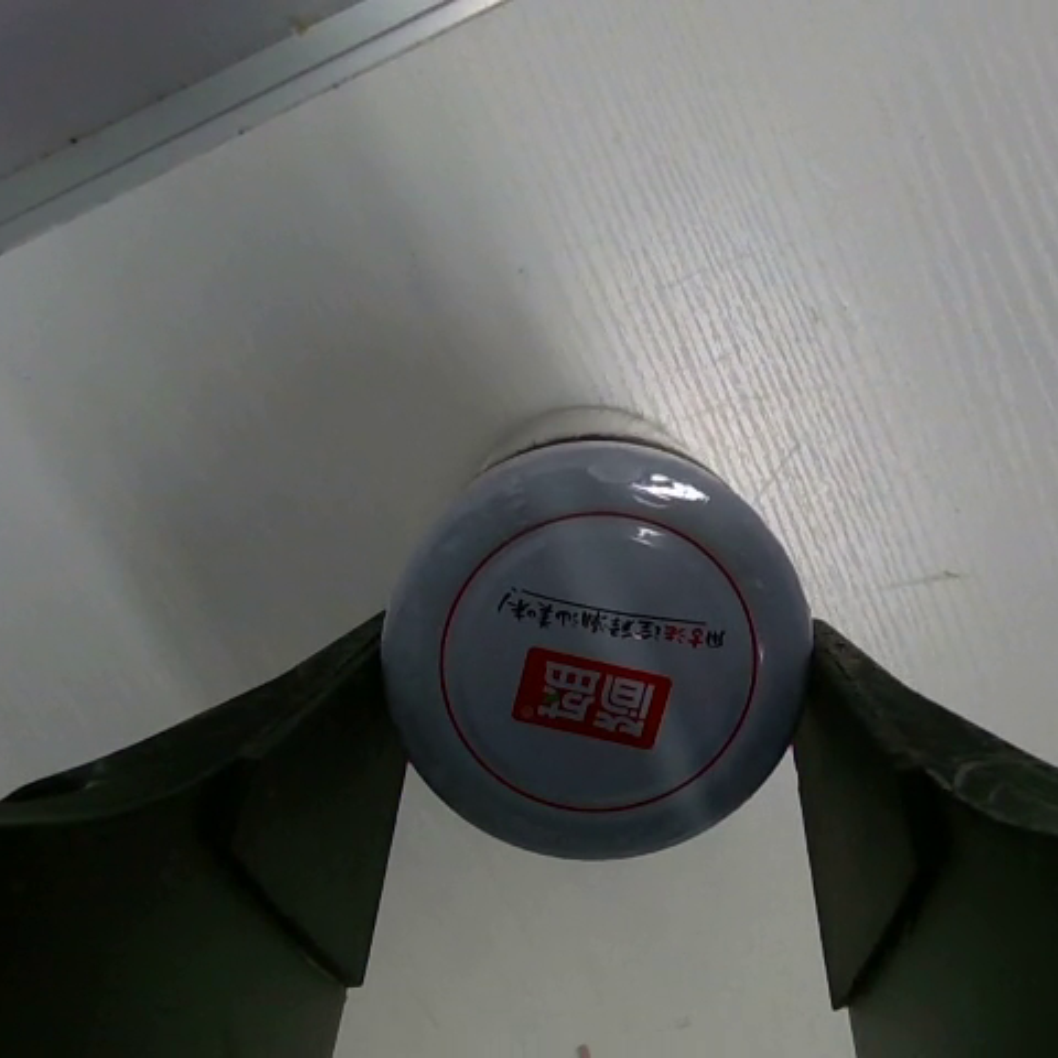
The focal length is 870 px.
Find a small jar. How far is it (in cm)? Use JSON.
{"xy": [591, 578], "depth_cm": 11.3}
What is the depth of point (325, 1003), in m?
0.103
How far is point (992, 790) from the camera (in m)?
0.075
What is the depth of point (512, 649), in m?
0.114
